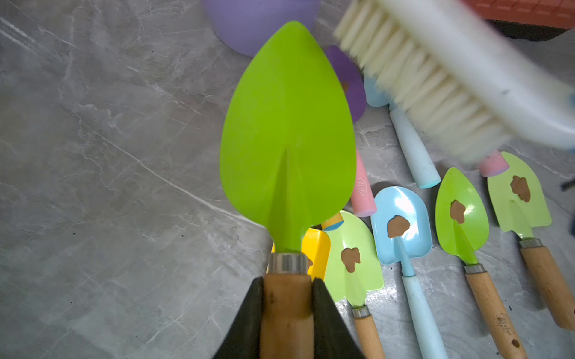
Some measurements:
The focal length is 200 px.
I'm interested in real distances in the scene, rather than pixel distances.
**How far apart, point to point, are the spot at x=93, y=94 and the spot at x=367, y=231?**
15.9 inches

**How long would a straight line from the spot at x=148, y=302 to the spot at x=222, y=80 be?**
11.1 inches

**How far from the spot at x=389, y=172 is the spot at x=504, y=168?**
4.8 inches

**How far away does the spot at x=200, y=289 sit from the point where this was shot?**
9.5 inches

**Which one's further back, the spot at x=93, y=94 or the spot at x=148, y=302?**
The spot at x=93, y=94

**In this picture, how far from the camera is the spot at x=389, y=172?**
10.5 inches

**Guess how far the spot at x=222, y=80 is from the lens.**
11.1 inches

